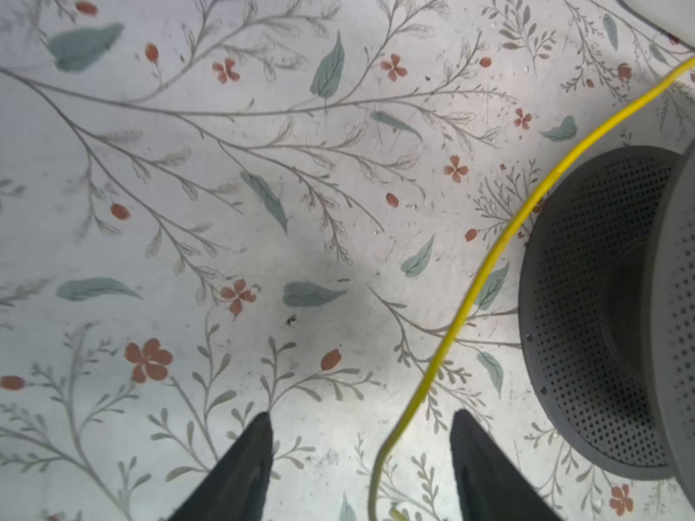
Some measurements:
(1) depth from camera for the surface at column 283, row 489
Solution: approximately 14.3 centimetres
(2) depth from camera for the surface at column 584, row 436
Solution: approximately 16.6 centimetres
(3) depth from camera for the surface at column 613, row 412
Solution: approximately 16.9 centimetres
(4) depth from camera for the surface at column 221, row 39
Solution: approximately 14.7 centimetres
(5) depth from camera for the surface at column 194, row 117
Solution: approximately 14.4 centimetres
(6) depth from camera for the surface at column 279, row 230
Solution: approximately 14.8 centimetres
